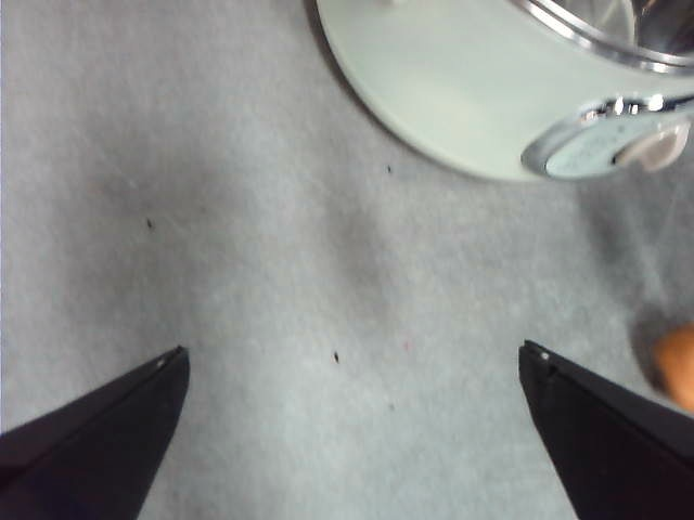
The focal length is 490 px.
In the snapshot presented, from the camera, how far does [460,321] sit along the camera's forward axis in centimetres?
30.4

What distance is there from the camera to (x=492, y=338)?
30.6 cm

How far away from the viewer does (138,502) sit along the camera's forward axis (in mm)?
106

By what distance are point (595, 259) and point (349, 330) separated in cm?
18.3

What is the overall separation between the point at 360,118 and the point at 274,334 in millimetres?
149

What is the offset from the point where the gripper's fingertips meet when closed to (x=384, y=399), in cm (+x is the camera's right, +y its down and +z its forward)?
(1.7, 5.2, 14.8)

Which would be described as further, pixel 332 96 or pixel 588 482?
pixel 332 96

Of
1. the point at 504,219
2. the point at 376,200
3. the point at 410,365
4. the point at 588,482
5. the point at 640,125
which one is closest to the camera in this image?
the point at 588,482

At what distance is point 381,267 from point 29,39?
0.24 metres

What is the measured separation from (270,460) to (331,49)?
9.44 inches

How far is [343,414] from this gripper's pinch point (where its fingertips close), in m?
0.15

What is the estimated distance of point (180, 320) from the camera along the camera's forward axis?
26.2cm

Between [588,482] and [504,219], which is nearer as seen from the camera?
[588,482]

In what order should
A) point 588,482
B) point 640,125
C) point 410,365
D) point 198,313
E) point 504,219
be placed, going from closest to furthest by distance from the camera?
1. point 588,482
2. point 640,125
3. point 198,313
4. point 410,365
5. point 504,219

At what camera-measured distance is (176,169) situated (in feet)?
0.92

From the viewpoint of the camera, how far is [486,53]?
21.5 cm

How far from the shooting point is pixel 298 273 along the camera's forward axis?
28.5 cm

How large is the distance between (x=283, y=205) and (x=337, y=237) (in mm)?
38

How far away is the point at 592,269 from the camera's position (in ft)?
1.11

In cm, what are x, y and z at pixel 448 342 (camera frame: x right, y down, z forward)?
(5.6, 5.0, 29.8)

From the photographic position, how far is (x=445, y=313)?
0.992ft

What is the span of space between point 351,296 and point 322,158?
88 mm

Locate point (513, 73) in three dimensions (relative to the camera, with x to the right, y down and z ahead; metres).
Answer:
(0.069, -0.082, 0.216)

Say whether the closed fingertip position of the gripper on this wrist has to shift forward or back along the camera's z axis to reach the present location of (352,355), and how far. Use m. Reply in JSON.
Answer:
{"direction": "forward", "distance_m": 0.149}

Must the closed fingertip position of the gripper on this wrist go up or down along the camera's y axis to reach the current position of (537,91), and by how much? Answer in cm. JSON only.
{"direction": "up", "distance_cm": 10.2}

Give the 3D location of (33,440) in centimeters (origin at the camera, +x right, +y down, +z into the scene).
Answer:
(-5.4, 3.0, 8.3)

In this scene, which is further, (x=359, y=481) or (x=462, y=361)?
(x=462, y=361)
